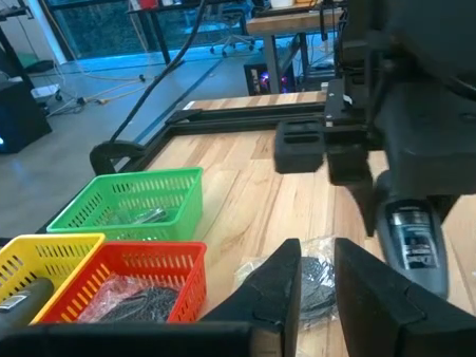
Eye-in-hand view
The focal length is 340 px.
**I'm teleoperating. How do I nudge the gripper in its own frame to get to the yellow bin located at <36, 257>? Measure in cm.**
left: 28.6 cm, then down: 13.4 cm, then forward: 22.3 cm

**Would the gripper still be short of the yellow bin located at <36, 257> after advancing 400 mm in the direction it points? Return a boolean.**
false

